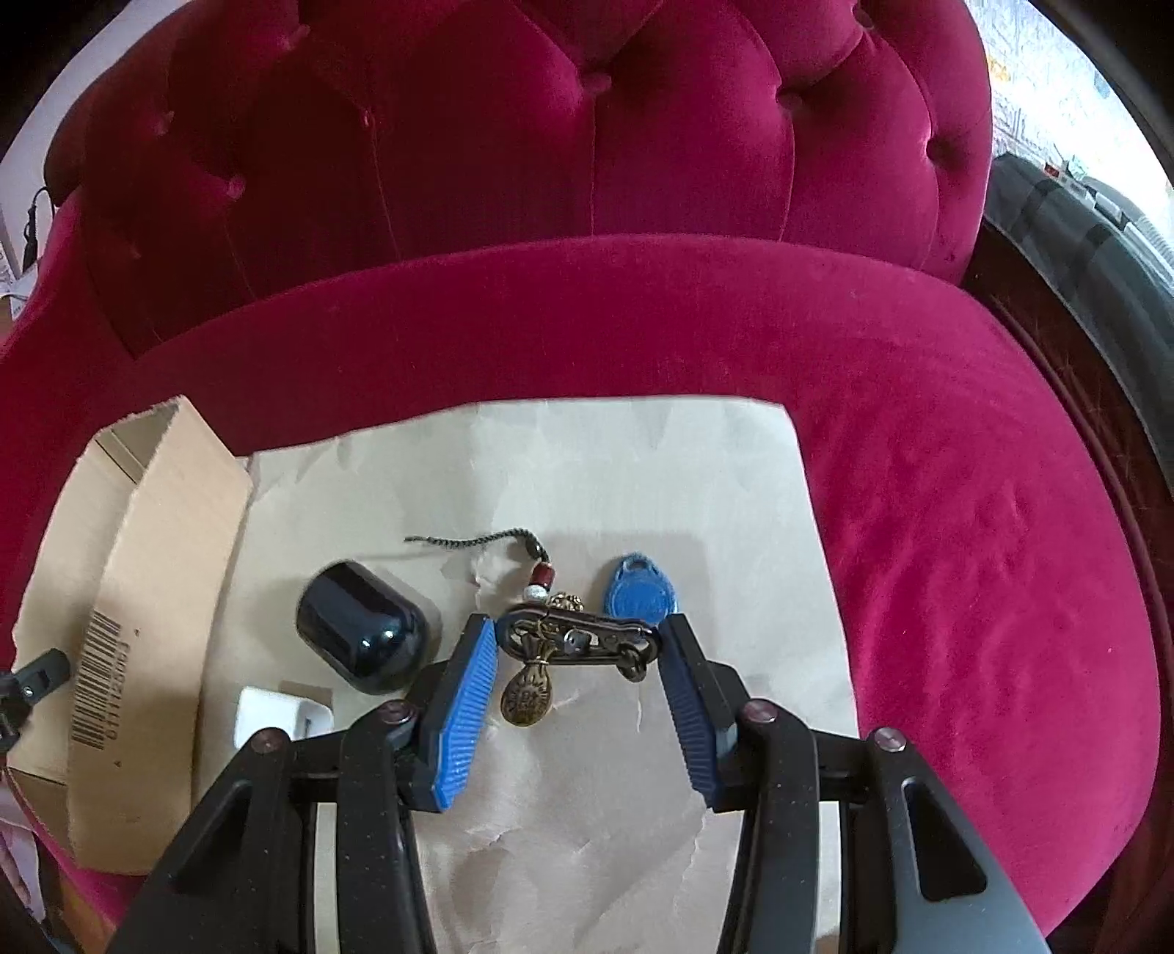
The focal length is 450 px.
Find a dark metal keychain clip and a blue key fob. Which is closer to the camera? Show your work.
Dark metal keychain clip: at (579, 641), depth ≈ 12.0 cm
Blue key fob: at (640, 591), depth ≈ 15.9 cm
Comparison: 12.0 < 15.9
Closer: dark metal keychain clip
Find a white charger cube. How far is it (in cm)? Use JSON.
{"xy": [282, 720], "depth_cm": 11.7}
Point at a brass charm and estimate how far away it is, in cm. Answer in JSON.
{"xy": [527, 696], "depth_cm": 11.7}
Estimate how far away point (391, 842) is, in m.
0.045
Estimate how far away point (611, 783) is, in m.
0.127
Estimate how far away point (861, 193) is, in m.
0.284
